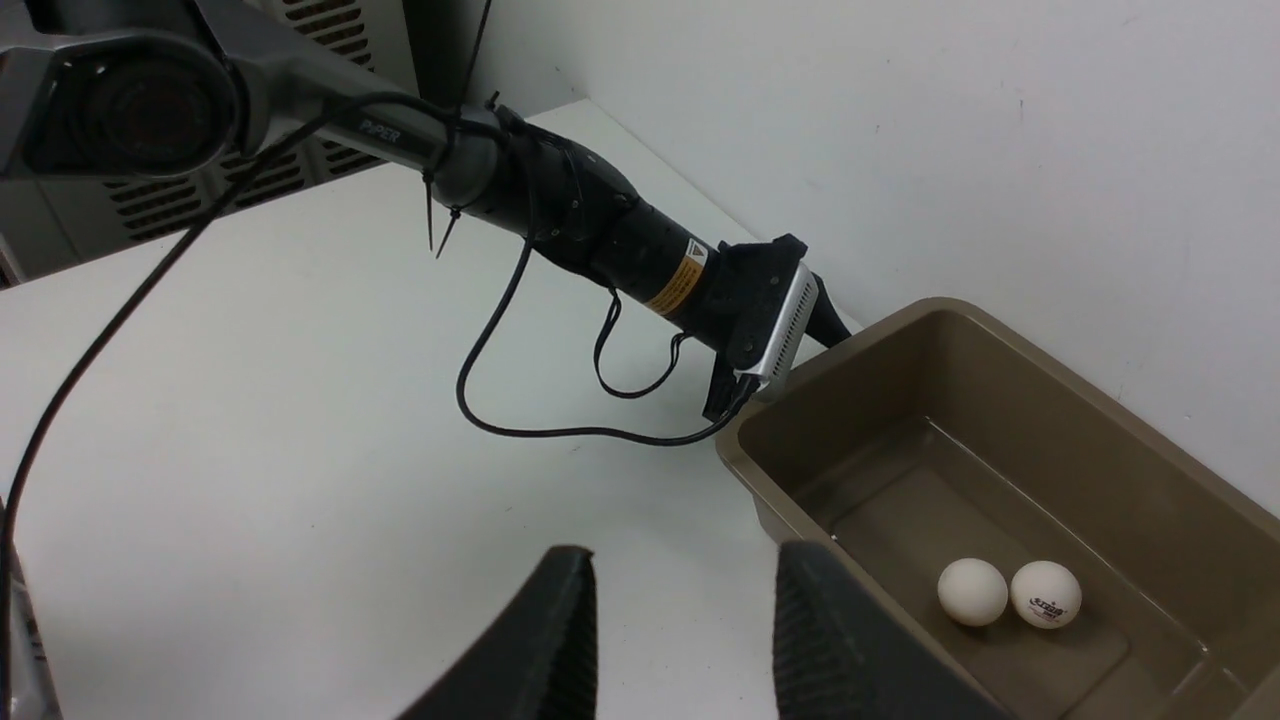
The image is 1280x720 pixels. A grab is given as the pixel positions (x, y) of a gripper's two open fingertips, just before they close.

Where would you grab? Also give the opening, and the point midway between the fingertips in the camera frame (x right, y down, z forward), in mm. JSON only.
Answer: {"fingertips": [[922, 577], [1013, 630]], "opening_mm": 61, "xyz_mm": [195, 144, 577]}

